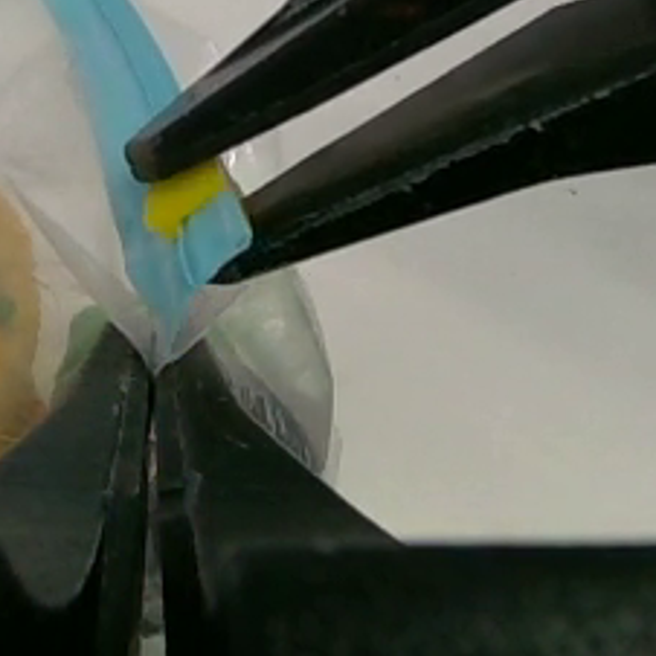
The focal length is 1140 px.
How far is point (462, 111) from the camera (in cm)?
12.3
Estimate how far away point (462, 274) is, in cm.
46.3
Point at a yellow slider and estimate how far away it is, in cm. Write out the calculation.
Location: (175, 198)
Edges: (147, 225), (216, 163)
Span in the image = √((216 − 147)² + (225 − 163)²) = 93 px
True span ≈ 1.1 cm
Depth = focal length × true span / span in the image = 1140 × 1.1 / 93 = 13.5 cm
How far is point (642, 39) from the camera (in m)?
0.112
